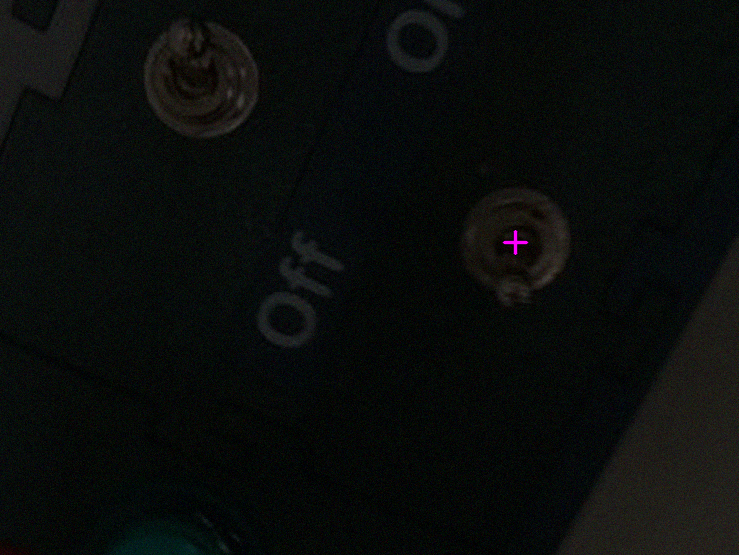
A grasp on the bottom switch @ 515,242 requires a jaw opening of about 0.7 inches.
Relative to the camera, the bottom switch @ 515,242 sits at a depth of 6.4 inches.
